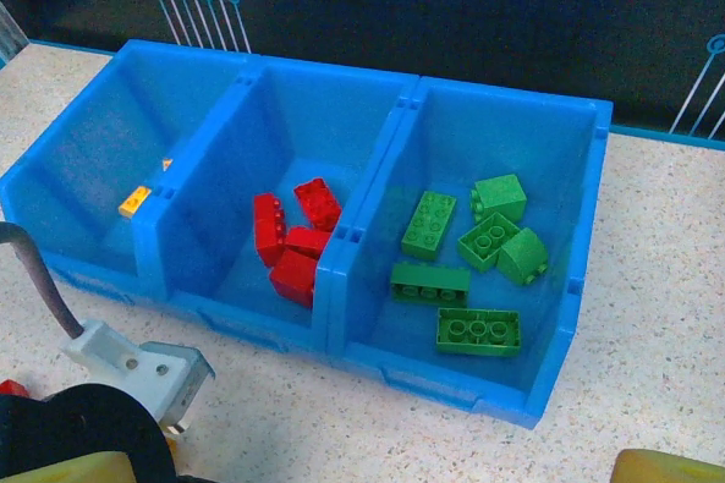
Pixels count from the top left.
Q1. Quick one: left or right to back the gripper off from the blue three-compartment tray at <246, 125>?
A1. Right

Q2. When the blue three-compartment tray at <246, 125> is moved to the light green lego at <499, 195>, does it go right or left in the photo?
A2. Right

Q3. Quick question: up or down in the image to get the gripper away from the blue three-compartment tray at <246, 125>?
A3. Down

